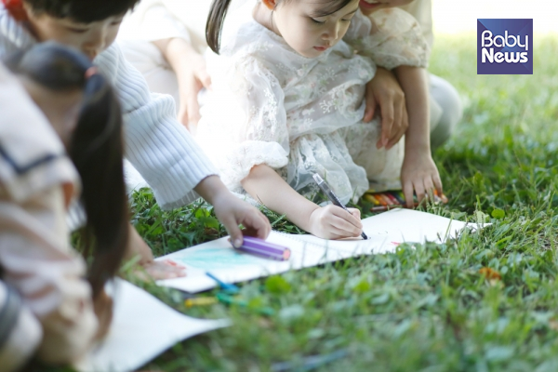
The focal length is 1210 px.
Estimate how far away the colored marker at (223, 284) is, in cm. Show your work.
Edge pixels: (205, 274), (238, 290)
Physical span parallel to the image plane ≈ 4.6 cm
Apparent span = √((238 − 205)² + (290 − 274)²) = 37 px
Distance from the camera = focal length × physical span / apparent span = 1210 × 4.6 / 37 = 150.4 cm
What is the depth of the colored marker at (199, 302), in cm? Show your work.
Edge pixels: (184, 303), (218, 300)
Physical span parallel to the image plane ≈ 4.1 cm
Apparent span = √((218 − 184)² + (303 − 300)²) = 34 px
Distance from the camera = focal length × physical span / apparent span = 1210 × 4.1 / 34 = 145.9 cm
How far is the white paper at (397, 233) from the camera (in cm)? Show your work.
Edge pixels: (335, 247), (490, 224)
Physical span parallel to the image plane ≈ 22.7 cm
Apparent span = √((490 − 335)² + (247 − 224)²) = 157 px
Distance from the camera = focal length × physical span / apparent span = 1210 × 22.7 / 157 = 174.9 cm
